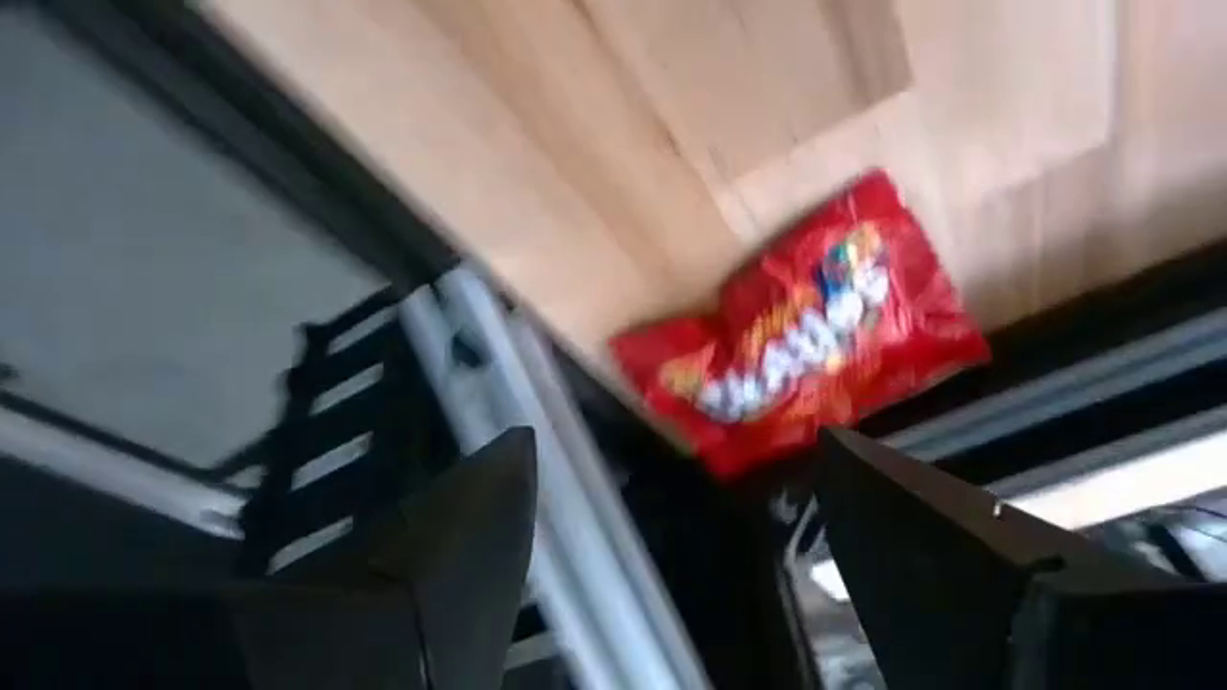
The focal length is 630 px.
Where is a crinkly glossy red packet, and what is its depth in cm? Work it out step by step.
Position in the image: (836, 332)
Opposite edges: (677, 428), (936, 260)
Size in the image = sqrt((936 - 677)^2 + (428 - 260)^2) = 309 px
Physical size ≈ 7.5 cm
Depth = focal length * physical size / size in the image = 630 * 7.5 / 309 = 15.3 cm
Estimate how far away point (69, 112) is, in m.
0.101
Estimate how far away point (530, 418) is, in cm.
13.4
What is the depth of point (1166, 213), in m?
0.144
